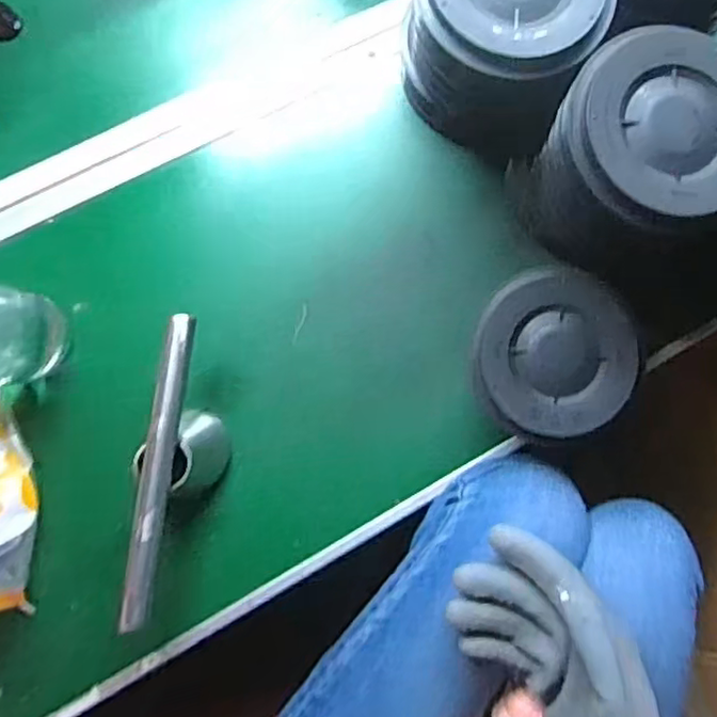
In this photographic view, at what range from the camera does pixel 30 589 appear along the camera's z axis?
21.76 inches

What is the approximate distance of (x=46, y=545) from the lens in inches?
21.87

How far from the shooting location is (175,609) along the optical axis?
538 millimetres

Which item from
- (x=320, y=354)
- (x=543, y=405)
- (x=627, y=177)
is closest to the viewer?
(x=627, y=177)

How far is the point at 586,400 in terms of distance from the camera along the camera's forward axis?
0.440m

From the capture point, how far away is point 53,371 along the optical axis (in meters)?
0.545

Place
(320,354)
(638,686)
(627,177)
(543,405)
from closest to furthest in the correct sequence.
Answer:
(627,177) < (638,686) < (543,405) < (320,354)

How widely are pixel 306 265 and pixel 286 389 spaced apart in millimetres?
100

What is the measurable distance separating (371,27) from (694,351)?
420 mm

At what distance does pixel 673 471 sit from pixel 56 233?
0.584 meters

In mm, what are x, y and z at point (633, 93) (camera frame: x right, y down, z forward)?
(156, -151, 333)

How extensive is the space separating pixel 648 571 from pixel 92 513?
1.330 ft

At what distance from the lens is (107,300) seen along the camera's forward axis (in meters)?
0.546

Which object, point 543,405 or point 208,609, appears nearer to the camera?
point 543,405

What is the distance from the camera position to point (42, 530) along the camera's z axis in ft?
1.820

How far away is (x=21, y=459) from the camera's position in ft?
1.731

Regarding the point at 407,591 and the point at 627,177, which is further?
the point at 407,591

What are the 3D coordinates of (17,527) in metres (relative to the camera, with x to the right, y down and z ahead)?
(-0.222, 0.106, 0.522)

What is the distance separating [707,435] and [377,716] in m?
0.376

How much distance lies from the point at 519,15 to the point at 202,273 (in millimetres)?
319

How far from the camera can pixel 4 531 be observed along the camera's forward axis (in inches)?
20.37

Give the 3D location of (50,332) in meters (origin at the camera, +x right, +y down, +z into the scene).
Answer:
(-0.212, -0.026, 0.523)

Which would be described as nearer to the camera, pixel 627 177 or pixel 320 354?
pixel 627 177
